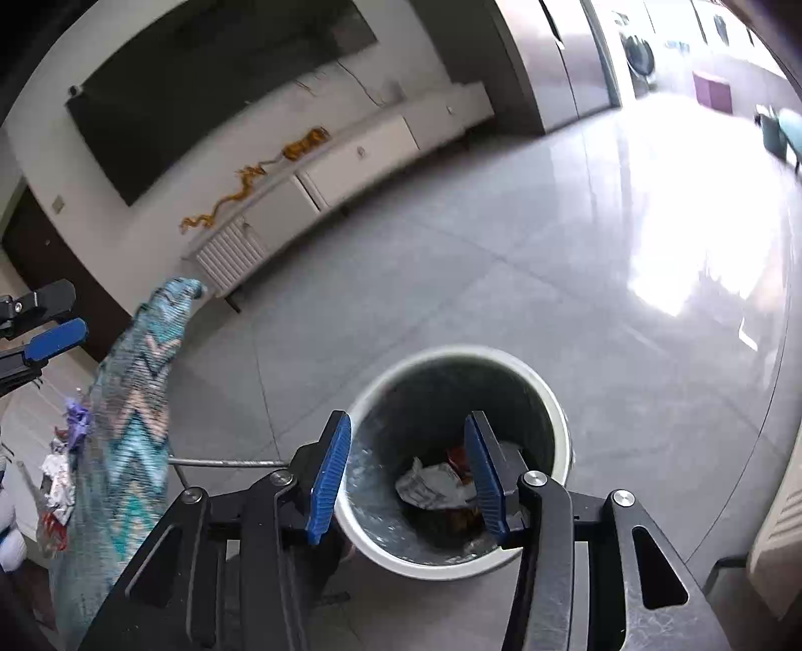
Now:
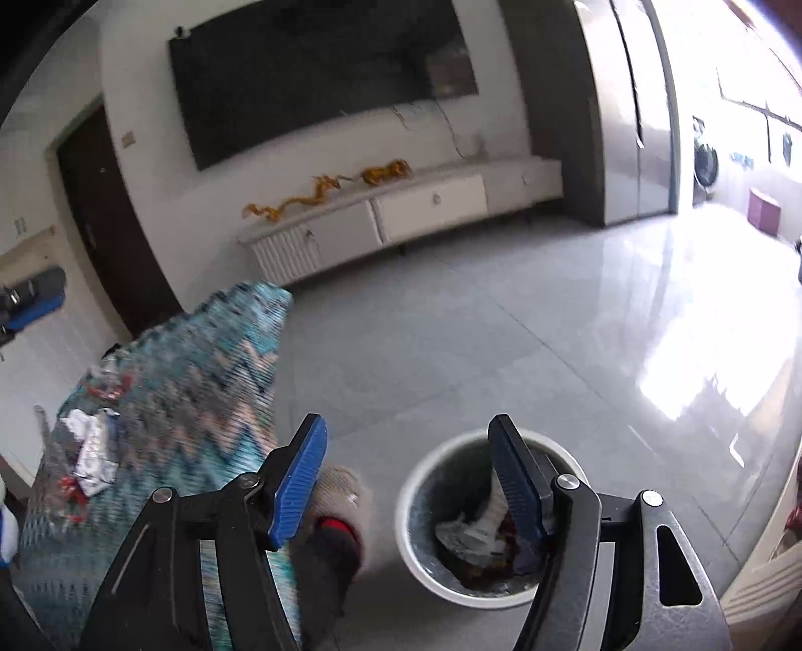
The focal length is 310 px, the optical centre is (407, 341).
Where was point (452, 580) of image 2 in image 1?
[418, 546]
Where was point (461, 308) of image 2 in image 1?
[410, 248]
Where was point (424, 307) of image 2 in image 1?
[373, 259]
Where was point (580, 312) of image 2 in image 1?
[535, 217]
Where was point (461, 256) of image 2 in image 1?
[404, 200]
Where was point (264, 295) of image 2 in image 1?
[171, 290]
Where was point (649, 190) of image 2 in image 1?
[584, 89]
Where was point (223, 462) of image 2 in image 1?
[114, 449]
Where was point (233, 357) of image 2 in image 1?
[135, 354]
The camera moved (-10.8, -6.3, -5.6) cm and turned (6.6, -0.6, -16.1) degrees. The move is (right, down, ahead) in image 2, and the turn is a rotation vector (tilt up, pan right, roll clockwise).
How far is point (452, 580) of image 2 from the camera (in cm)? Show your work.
In image 1: (418, 546)
Lens distortion: too large to triangulate
Depth ≈ 29.6 cm
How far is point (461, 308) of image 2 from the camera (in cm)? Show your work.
In image 1: (410, 248)
Lens distortion: small
With the camera's turn undone = (410, 248) rotated by (-6.6, 0.6, 16.1) degrees = (433, 290)
Shift in x = 433 - 461 = -28 px
Pixels from centre = 433 - 407 = 26 px
Depth = (focal length * move right - pixels from centre * move ahead) / shift = (310 * (-10.8) - 26 * (-5.6)) / (-28) = (-3348 - (-145.6)) / (-28) = -3202.4 / (-28) = 114.4 cm
